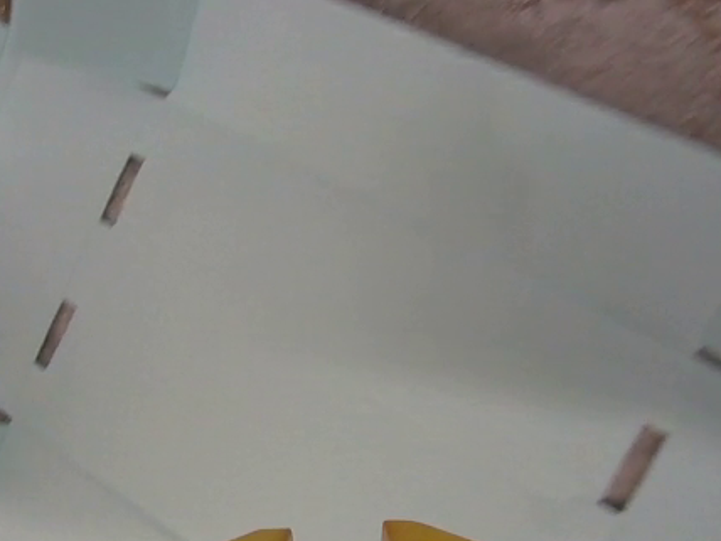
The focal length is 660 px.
Relative to the camera, the point at (683, 56) sits at a depth of 15 centimetres.
Relative to the camera, the point at (27, 187) sits at a depth of 19 centimetres.
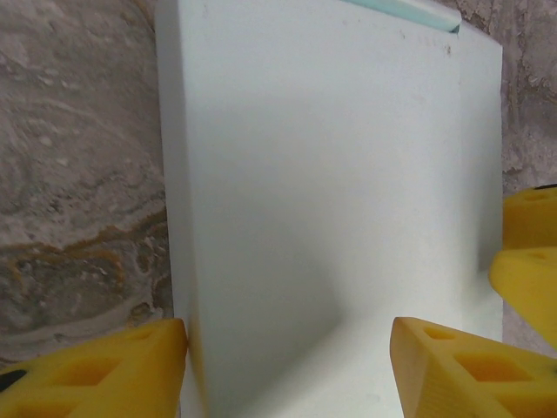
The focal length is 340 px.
Relative to the camera, the point at (4, 277) sits at a depth of 9 centimetres.
Relative to the camera, the point at (40, 146) sits at a depth of 10 centimetres.
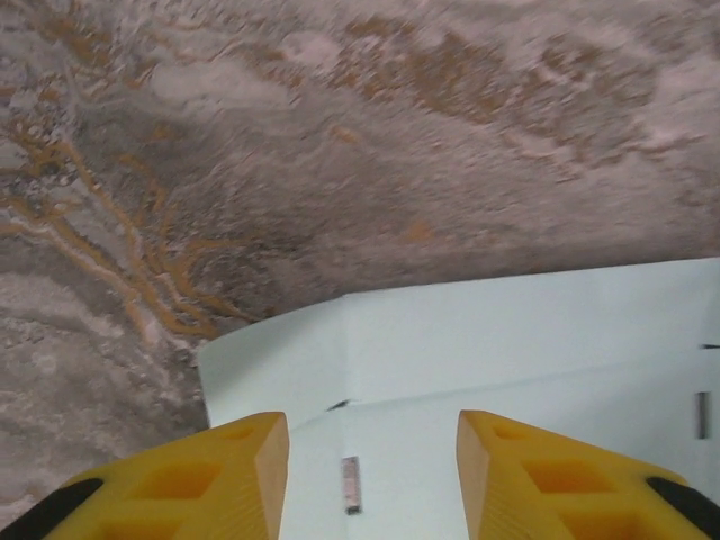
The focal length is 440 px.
Relative to the camera, the point at (371, 290) sits at a depth of 14 centimetres.
Relative to the camera, the point at (195, 466) sits at a depth of 7 centimetres.
